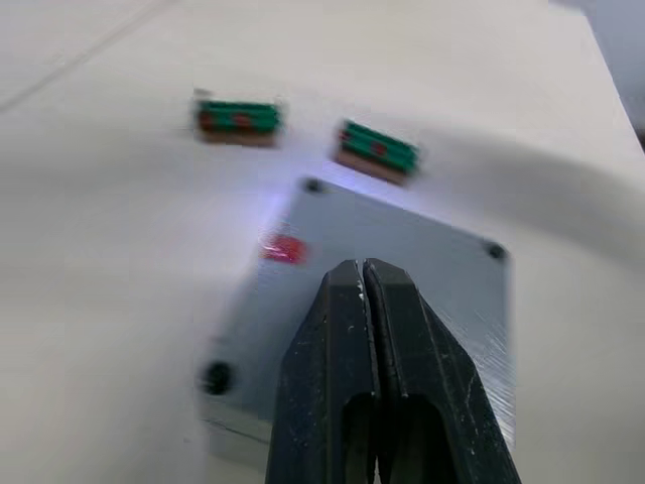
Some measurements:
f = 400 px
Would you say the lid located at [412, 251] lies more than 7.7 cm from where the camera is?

Yes

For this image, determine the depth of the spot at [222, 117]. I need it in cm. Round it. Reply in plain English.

The camera is separated from the spot at [222, 117] by 21 cm.

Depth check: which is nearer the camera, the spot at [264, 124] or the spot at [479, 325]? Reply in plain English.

Of the spot at [264, 124] and the spot at [479, 325], the lower depth value goes to the spot at [479, 325].

